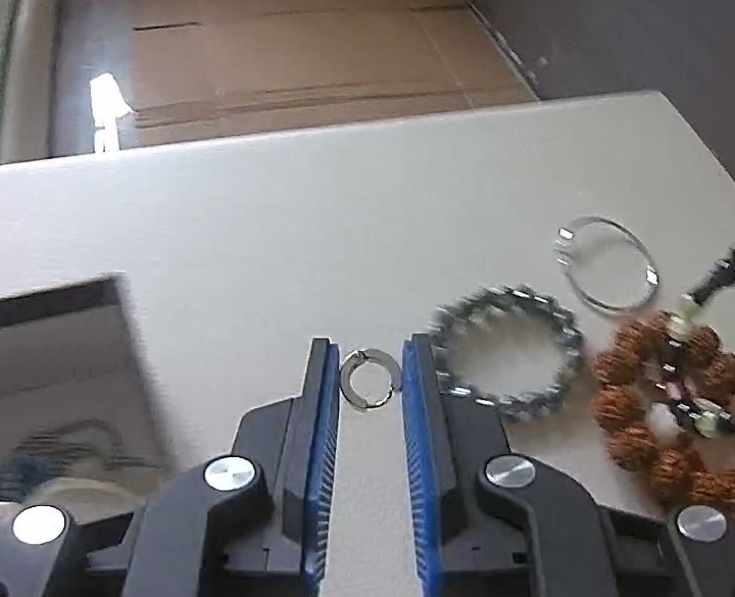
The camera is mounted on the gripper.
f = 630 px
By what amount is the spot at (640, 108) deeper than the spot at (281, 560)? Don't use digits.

eleven inches

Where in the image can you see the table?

(576, 157)

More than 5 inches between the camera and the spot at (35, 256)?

yep

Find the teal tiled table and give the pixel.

teal tiled table not found

